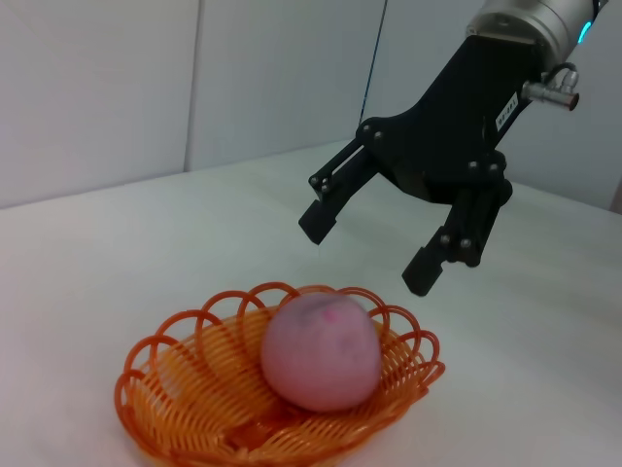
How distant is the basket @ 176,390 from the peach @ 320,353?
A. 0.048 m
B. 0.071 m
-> B. 0.071 m
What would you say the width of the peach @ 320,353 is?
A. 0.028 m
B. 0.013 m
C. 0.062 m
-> C. 0.062 m
